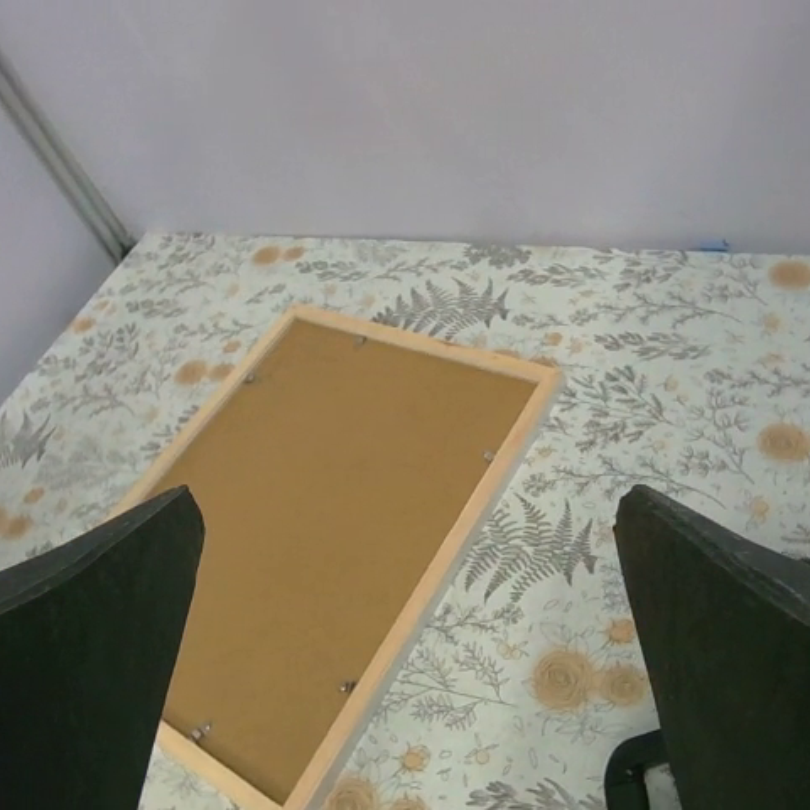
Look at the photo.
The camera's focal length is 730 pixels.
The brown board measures 41 centimeters across.
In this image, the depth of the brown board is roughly 69 centimeters.
